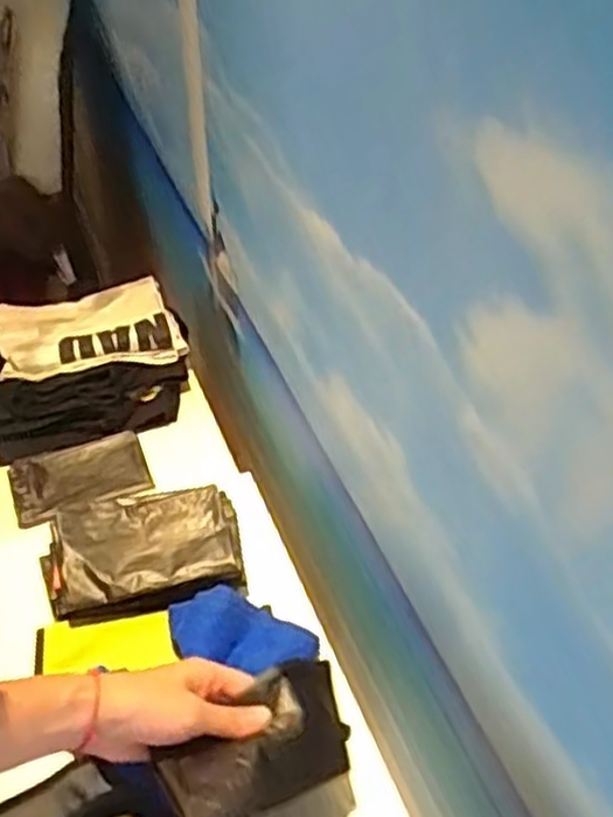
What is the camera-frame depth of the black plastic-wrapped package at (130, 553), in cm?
74.4
